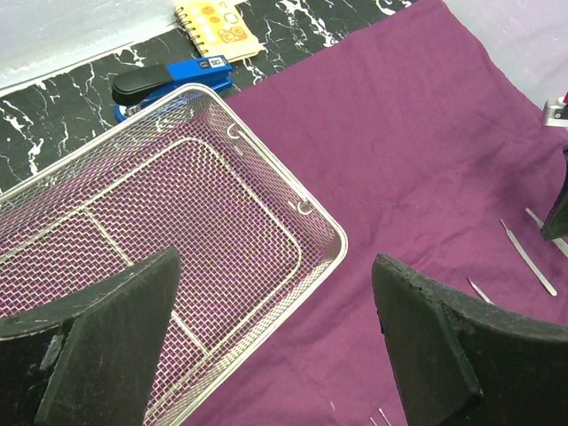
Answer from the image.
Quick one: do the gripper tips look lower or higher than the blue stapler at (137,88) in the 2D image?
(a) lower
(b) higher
a
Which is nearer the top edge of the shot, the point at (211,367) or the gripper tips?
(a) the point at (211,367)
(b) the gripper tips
b
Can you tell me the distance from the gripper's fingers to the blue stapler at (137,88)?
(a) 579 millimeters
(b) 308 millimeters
b
